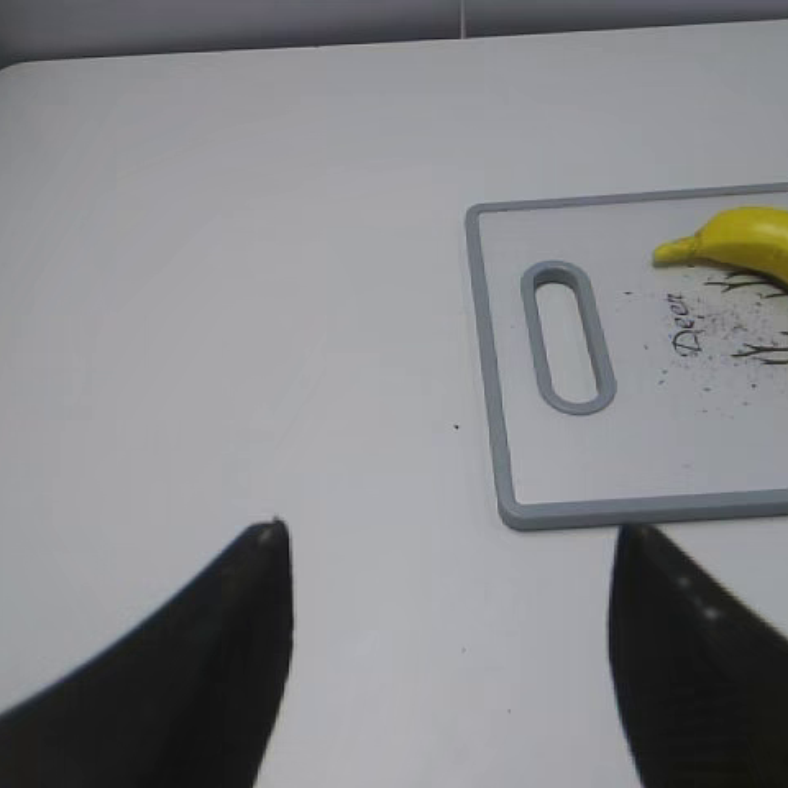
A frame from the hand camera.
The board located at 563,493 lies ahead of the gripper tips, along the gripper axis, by 23 cm.
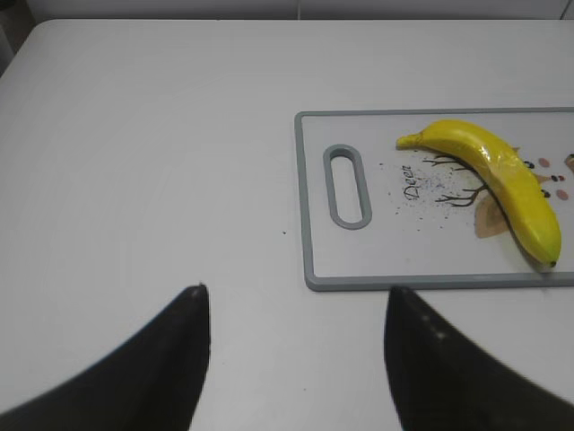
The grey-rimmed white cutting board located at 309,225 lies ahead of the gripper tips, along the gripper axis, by 27 cm.
